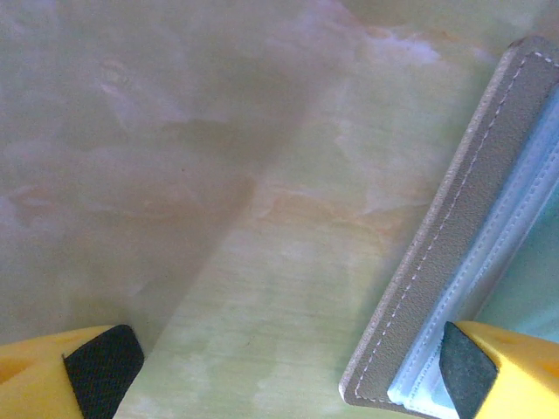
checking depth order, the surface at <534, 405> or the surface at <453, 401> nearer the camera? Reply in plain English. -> Between the surface at <534, 405> and the surface at <453, 401>, the one closer to the camera is the surface at <534, 405>.
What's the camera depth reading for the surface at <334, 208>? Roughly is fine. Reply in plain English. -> The surface at <334, 208> sits 0.09m from the camera.
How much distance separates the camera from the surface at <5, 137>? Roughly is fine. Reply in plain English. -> From the viewpoint of this photo, the surface at <5, 137> is 0.07m away.
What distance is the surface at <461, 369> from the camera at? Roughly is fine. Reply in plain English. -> The surface at <461, 369> sits 0.08m from the camera.
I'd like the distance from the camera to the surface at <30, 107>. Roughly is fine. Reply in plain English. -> Measured from the camera, the surface at <30, 107> is 0.07m away.
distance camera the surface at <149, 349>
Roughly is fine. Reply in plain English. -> The distance from the camera to the surface at <149, 349> is 0.09m.
